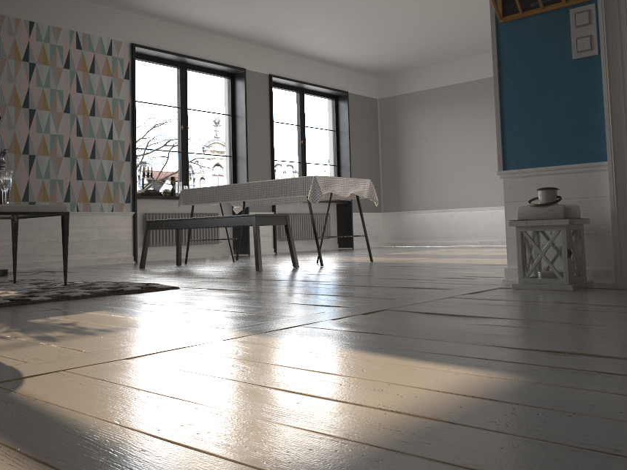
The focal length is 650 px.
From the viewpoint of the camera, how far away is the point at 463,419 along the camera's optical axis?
104cm

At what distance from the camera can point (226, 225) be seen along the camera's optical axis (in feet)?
17.9

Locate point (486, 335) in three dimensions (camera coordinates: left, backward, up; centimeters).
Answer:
(-47, -179, -27)

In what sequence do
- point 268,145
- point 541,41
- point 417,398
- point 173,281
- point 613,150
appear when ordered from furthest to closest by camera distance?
point 268,145, point 173,281, point 541,41, point 613,150, point 417,398

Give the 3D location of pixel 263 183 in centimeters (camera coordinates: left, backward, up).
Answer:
(46, -596, 47)

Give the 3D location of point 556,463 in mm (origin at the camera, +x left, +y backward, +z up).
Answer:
(-306, -836, -287)

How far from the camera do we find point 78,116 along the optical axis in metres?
7.15

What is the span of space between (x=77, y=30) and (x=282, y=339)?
6.42 m

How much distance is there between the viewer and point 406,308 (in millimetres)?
2456

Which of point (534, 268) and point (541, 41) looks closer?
point (534, 268)

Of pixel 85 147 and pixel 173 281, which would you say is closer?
pixel 173 281

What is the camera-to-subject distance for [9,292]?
3505 mm

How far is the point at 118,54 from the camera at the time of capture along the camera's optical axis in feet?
24.7

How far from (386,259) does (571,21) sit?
370 centimetres

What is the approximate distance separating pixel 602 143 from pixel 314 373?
2.34m

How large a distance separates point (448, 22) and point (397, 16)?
2.50 feet

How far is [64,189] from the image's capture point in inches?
277

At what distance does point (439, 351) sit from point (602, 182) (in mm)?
1950

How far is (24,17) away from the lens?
22.0 ft

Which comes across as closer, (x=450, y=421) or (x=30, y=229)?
(x=450, y=421)

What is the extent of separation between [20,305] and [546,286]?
8.01 feet

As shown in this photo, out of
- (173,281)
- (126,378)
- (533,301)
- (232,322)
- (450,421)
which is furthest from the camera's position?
(173,281)

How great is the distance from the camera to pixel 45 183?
6873mm
